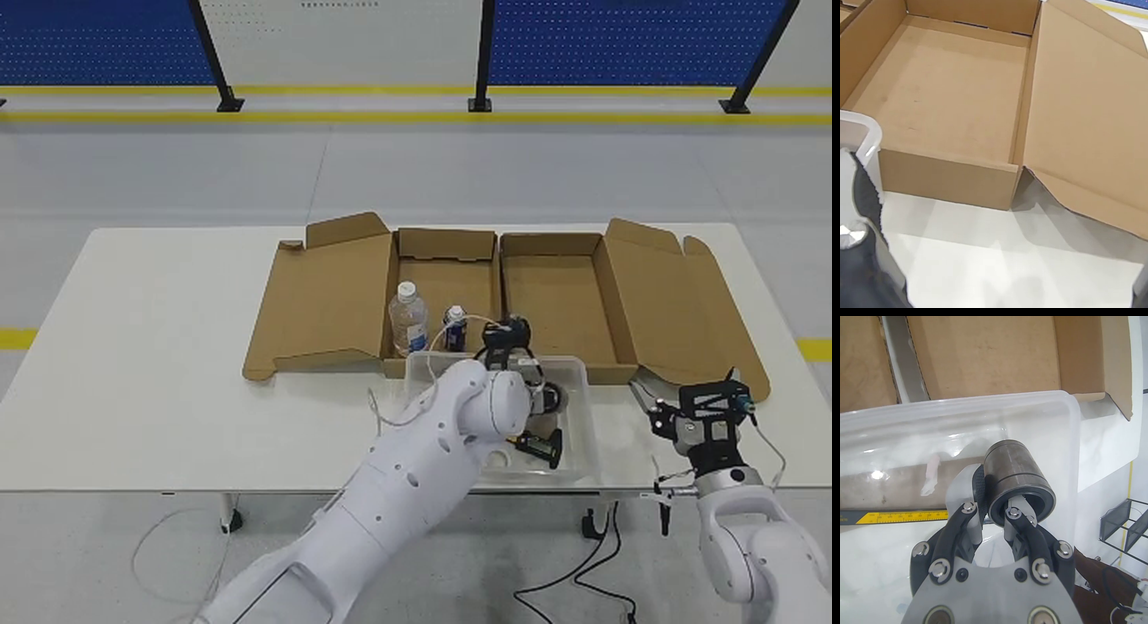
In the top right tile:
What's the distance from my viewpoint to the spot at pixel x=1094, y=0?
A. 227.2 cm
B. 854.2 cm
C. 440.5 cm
A
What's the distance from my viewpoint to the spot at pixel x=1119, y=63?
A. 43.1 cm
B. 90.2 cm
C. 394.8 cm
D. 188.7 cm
A
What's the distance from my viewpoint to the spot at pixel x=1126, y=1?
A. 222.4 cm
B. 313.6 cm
A
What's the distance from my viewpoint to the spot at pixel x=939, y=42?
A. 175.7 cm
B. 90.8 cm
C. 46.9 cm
C
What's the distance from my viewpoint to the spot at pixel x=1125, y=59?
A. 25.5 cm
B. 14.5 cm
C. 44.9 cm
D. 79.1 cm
C
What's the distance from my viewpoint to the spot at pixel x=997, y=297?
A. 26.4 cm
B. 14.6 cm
A
